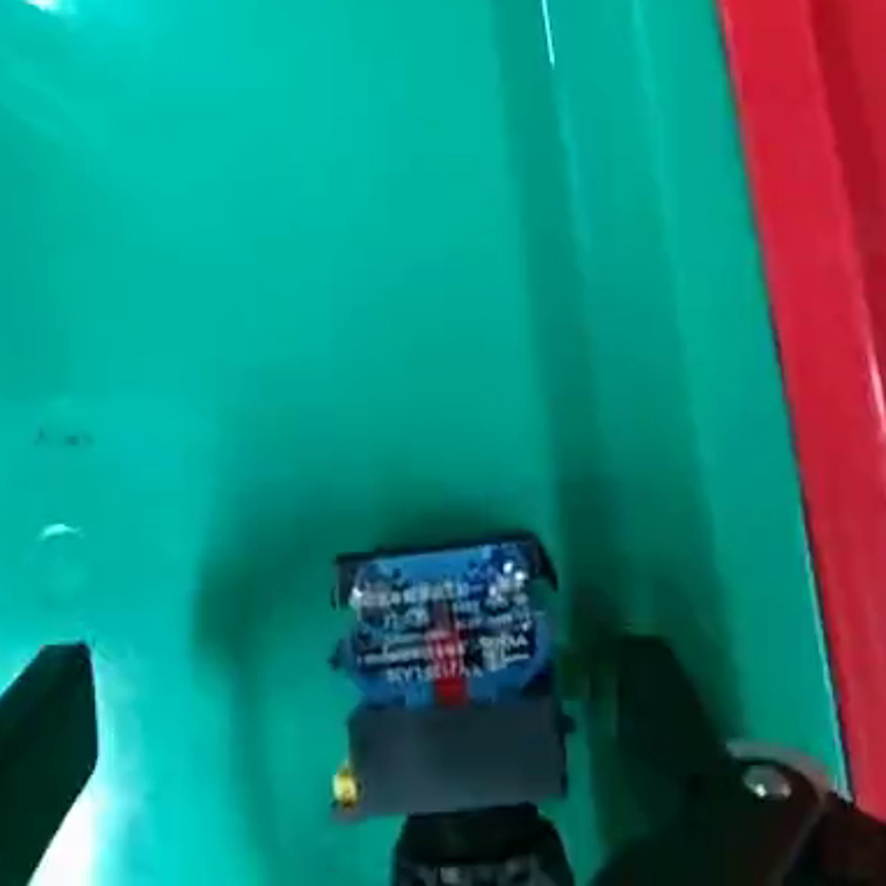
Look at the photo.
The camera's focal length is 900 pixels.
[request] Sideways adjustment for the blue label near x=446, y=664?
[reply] 1.4 cm right.
